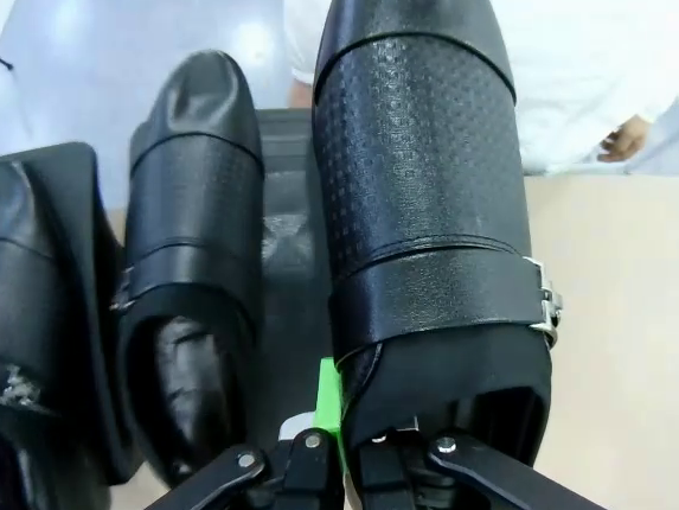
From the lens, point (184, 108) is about 239 millimeters away.
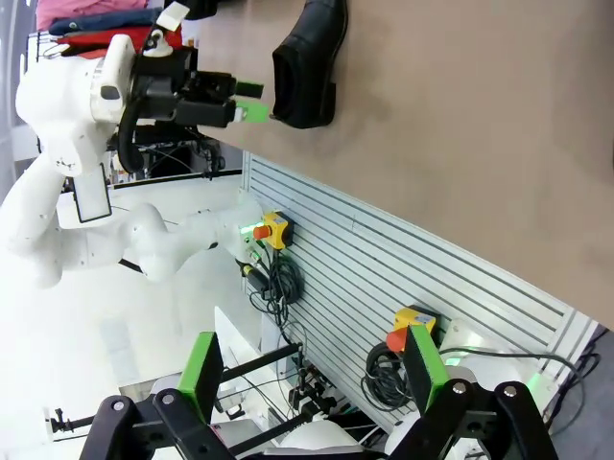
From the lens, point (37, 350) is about 1045 millimeters away.
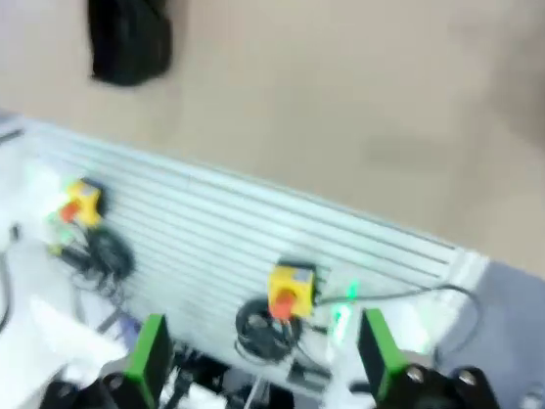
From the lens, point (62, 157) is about 737 millimeters away.
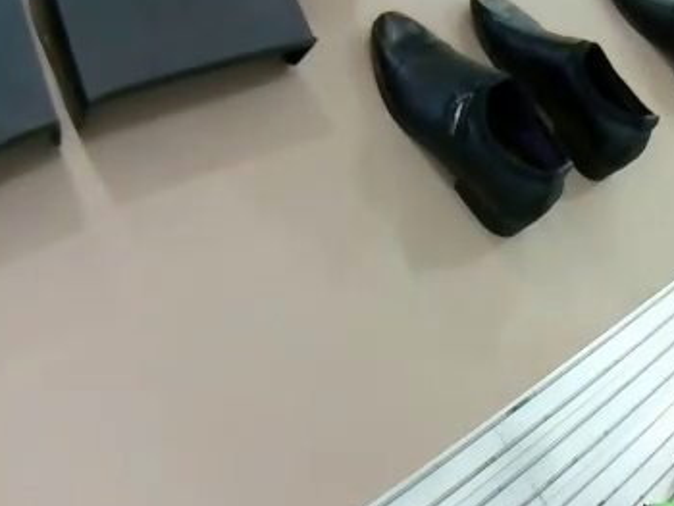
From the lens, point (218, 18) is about 582 millimeters away.
